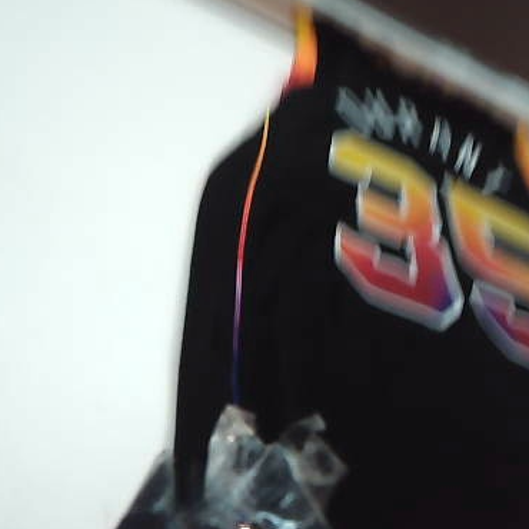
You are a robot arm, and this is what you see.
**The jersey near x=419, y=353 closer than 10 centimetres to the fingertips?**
nope

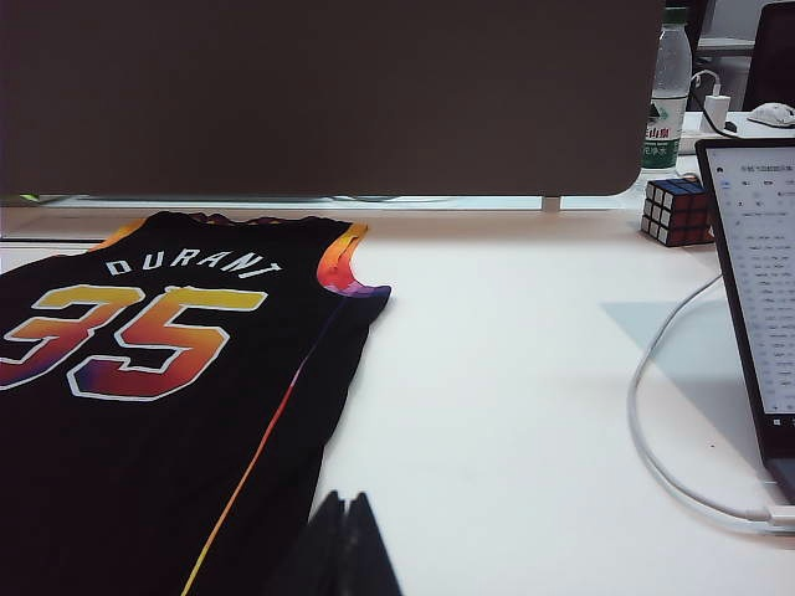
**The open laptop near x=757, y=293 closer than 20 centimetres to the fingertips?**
nope

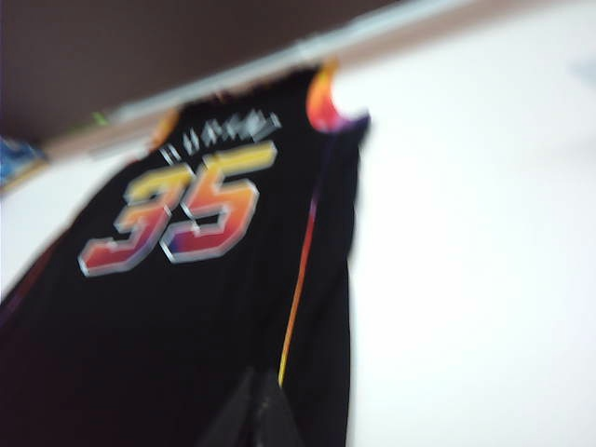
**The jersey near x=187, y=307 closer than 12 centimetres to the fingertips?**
nope

